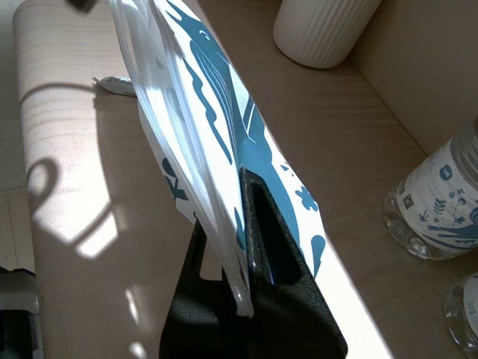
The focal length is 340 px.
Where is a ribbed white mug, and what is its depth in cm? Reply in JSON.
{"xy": [319, 25], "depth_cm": 33.5}
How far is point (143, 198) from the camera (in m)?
0.25
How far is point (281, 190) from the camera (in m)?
0.13
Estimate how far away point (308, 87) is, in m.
0.36
